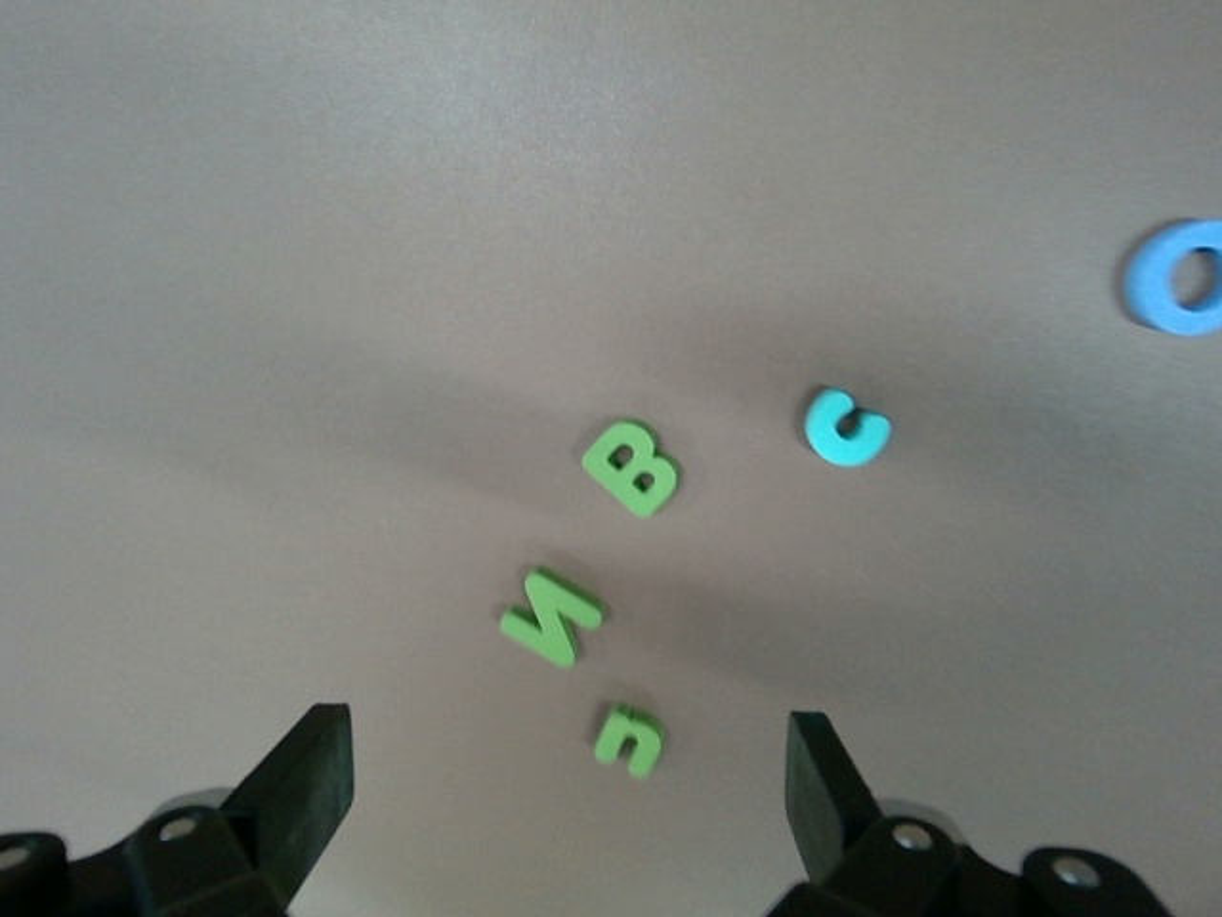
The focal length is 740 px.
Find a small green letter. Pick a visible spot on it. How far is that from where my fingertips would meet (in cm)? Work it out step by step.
Where the fingertips would meet: at (570, 746), depth ≈ 16.4 cm
Small green letter: at (629, 734), depth ≈ 28.9 cm
Forward = object depth - fingertip depth = 28.9 - 16.4 = 12.5 cm
Right of the fingertips ≈ 1.5 cm
Down from the fingertips ≈ 4.3 cm
Distance = √(forward² + right² + down²) = √(12.5² + 1.5² + 4.3²) = 13.3 cm
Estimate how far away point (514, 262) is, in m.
0.247
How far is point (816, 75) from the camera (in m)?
0.218
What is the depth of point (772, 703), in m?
0.285
